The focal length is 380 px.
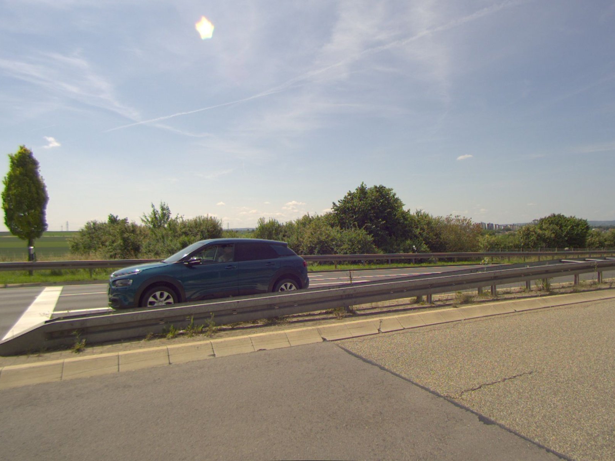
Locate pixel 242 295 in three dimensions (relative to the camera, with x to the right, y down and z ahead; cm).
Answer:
(-103, 99, 597)

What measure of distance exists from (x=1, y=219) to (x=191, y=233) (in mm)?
9862

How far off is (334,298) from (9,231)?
19343 mm

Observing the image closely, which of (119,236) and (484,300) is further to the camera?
(119,236)

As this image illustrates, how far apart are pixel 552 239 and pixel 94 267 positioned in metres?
56.6

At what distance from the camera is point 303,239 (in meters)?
25.4

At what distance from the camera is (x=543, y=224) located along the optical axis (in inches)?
2117

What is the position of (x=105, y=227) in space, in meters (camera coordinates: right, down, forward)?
(-13.61, -0.21, 25.73)

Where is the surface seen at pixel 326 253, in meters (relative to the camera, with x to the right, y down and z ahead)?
(1.03, 1.23, 20.79)

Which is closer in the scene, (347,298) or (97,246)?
(347,298)

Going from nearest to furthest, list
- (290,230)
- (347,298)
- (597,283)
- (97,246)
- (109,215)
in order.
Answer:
1. (347,298)
2. (597,283)
3. (97,246)
4. (290,230)
5. (109,215)

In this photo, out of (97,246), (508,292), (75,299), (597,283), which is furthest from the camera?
(97,246)

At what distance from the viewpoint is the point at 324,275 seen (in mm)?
15851

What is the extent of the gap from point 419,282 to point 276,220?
21.7m

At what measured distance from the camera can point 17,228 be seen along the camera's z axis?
1872 centimetres

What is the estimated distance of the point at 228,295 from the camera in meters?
5.82

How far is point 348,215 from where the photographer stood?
26.9 m

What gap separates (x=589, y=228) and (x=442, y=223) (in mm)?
43234

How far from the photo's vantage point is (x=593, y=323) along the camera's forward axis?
6328mm

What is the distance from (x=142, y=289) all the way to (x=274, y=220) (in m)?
21.9

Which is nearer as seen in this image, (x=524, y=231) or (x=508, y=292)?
(x=508, y=292)

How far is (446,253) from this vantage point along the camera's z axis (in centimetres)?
2548

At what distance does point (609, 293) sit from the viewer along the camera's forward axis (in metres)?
9.62
